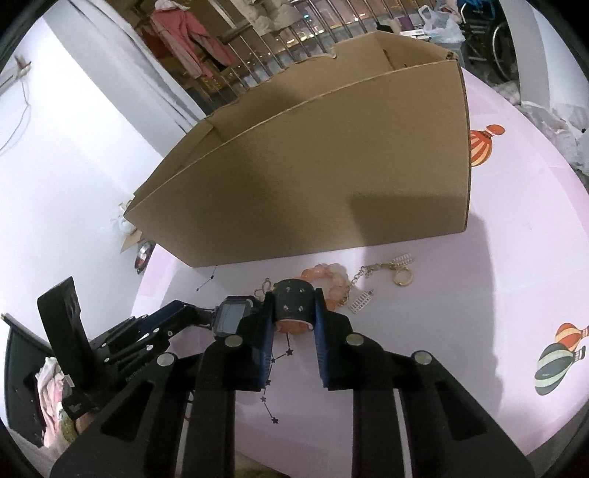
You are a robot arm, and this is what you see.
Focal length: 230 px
For this image, determine the depth of the point at (126, 101). Answer in a sentence.
It's about 33 inches away.
What depth would a depth sensor at the camera report for the point at (263, 54)? Tell me briefly.
Estimated at 64 inches.
If you measured straight from the point at (263, 54) to the point at (378, 324) with a ruler, what would you get? Answer in a sentence.
I get 96 inches.
Tell me the distance from the viewpoint to the point at (368, 193). Tell me briefly.
Somewhere near 5 inches.
